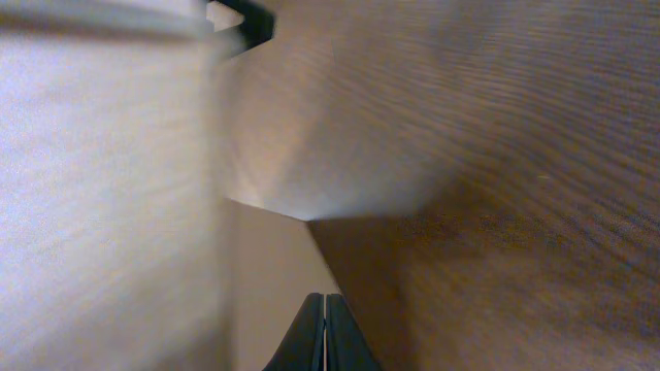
1. How far away does point <638, 322> sit from the point where this was shot in mm?
116 millimetres
2. Please tell me whether point <562, 178> or point <381, 212> is farther from the camera.
point <381, 212>
3. What distance separates point <564, 102> from the camera in mm?
156 millimetres
4. Measure how far point <495, 115> and point <562, 178> are from each other. Give it in mm.
51 millimetres
5. Answer this for the image: point <304, 162> closer to the camera than point <455, 21>?
no
6. From this vantage point, how far off is point <495, 115> in mm?
182 millimetres
7. How far is it from point <381, 212> over to point <304, 162> in mm?
123 millimetres
